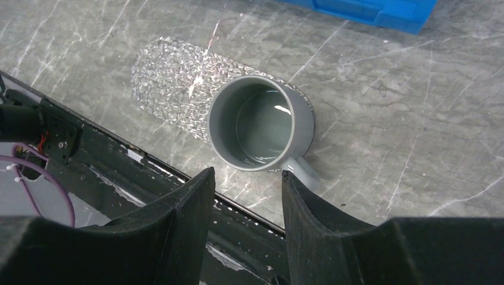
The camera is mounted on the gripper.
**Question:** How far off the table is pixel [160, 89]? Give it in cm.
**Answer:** Its height is 0.0 cm.

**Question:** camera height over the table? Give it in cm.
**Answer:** The camera is at 31.8 cm.

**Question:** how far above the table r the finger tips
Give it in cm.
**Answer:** The tips are 17.8 cm up.

